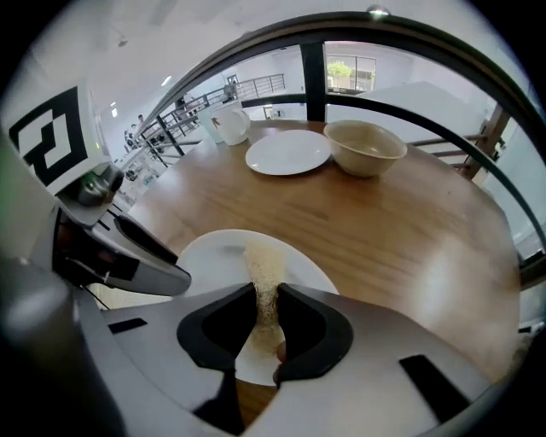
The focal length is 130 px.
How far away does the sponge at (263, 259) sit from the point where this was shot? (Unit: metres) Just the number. 0.106
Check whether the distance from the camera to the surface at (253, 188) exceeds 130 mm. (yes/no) Yes.
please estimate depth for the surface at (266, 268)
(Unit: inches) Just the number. 4.0
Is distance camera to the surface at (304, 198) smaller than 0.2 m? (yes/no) Yes.
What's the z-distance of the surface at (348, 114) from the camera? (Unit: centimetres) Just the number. 29.4
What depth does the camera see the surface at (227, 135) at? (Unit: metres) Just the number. 0.264
